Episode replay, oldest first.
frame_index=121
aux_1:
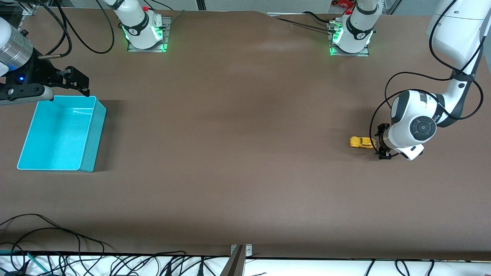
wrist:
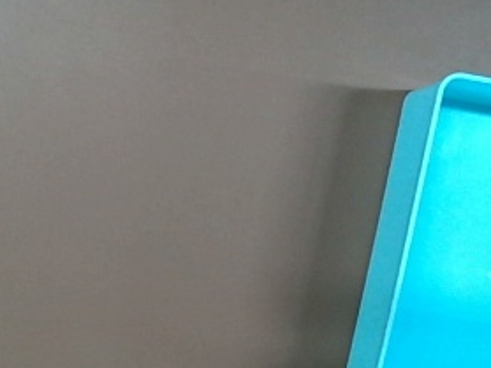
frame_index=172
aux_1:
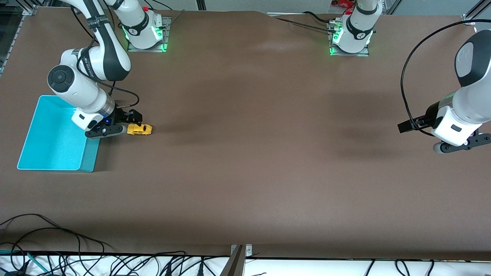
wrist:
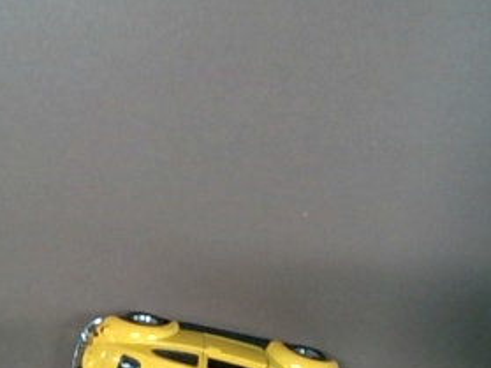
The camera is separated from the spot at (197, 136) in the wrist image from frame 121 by 58.9 centimetres.
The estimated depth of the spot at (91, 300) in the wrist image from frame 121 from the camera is 59.4 centimetres.
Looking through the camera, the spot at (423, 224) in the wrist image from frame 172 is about 28.9 centimetres away.
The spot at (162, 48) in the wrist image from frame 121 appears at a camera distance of 57.7 centimetres.
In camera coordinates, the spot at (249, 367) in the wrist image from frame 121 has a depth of 61.7 centimetres.
